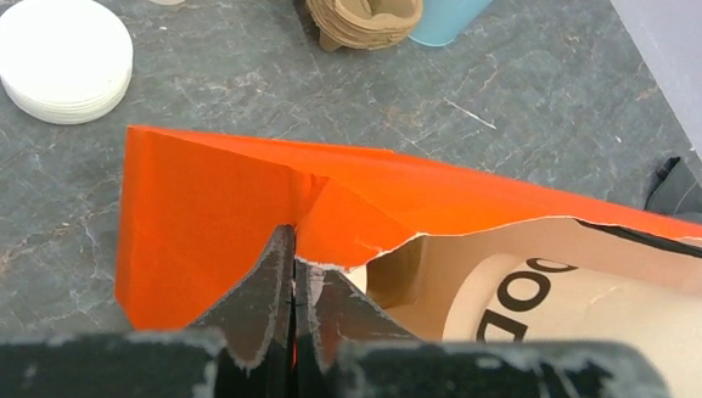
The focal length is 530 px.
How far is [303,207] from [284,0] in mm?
426

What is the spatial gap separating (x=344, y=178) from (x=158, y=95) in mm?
333

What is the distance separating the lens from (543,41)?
0.69 metres

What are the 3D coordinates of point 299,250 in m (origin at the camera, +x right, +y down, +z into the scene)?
(-0.013, 0.012, 0.127)

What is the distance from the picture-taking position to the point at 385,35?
47.4 cm

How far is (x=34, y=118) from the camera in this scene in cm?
36.6

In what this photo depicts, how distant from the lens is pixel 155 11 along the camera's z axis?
44.3 centimetres

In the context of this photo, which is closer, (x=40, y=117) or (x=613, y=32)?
(x=40, y=117)

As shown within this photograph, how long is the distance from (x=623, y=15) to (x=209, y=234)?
817 millimetres

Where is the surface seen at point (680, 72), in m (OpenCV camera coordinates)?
(0.470, -0.182, 0.786)

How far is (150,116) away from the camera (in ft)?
1.34

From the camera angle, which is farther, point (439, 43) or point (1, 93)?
point (439, 43)

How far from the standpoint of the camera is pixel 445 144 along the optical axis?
0.55 m

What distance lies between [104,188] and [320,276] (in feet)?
1.05

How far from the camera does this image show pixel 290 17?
0.51 m

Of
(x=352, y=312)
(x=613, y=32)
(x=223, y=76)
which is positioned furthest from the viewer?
(x=613, y=32)

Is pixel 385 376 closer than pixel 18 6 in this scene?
Yes

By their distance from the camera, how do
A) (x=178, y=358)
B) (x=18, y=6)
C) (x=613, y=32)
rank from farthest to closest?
(x=613, y=32) → (x=18, y=6) → (x=178, y=358)

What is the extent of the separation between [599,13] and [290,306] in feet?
2.71

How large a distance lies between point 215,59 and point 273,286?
39.6cm

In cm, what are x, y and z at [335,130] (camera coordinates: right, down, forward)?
(-1.6, -6.3, 48.8)

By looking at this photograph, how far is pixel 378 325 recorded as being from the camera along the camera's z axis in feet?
0.27

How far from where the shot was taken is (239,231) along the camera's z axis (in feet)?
0.58
